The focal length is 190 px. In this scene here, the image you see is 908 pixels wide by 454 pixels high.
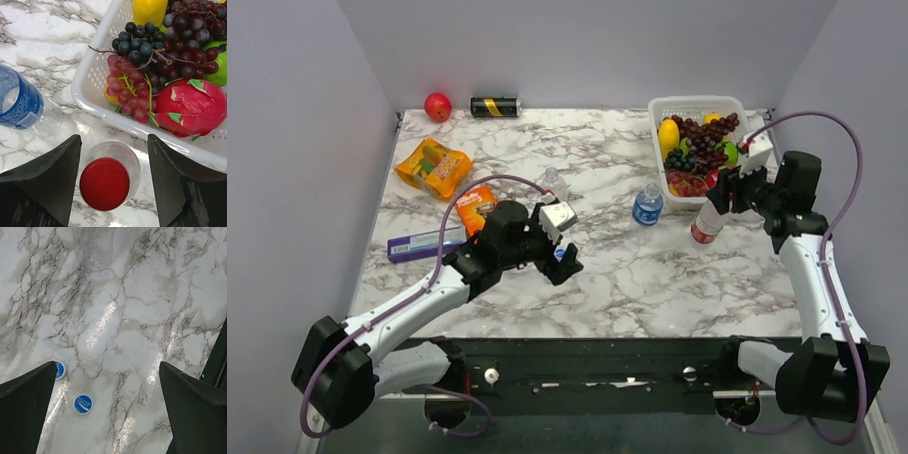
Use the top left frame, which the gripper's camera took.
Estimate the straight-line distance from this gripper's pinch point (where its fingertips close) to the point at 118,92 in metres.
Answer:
0.144

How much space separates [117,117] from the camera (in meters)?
0.246

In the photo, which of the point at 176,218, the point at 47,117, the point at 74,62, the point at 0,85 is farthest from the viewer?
the point at 74,62

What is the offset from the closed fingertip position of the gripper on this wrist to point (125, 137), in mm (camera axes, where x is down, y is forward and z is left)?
(25, 196, -23)

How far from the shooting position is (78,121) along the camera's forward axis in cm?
35.4

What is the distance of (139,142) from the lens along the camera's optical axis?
343 millimetres

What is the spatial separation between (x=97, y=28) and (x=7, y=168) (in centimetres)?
32.8

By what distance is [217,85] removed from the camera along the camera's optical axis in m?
0.304

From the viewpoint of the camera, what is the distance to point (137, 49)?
25.9 cm

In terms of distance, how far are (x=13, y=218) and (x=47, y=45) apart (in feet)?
1.281

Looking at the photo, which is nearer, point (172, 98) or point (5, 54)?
point (172, 98)

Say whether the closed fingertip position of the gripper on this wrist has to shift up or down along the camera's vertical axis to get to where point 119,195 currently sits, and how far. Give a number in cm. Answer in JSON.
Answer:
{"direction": "down", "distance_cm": 2.7}

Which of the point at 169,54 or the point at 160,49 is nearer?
the point at 160,49

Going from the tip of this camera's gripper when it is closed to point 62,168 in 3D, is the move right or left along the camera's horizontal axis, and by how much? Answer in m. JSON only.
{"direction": "left", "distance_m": 0.029}

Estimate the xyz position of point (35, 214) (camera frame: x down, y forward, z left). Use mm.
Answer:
(39, 72, 30)

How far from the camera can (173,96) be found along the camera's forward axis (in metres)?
0.266

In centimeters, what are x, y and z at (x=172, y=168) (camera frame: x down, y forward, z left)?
(2.4, 7.9, -2.6)

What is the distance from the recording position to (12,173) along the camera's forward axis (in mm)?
78

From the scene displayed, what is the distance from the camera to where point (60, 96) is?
366 millimetres

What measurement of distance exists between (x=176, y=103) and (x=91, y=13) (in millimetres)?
290

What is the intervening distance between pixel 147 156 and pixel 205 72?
173 millimetres

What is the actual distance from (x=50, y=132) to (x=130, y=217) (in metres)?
0.202

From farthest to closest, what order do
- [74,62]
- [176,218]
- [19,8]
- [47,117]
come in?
[19,8]
[74,62]
[47,117]
[176,218]

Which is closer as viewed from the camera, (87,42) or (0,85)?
(0,85)

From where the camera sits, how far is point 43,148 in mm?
343

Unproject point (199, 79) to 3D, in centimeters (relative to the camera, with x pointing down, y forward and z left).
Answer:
(-5.3, 28.3, -13.5)

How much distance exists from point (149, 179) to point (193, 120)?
0.136 meters
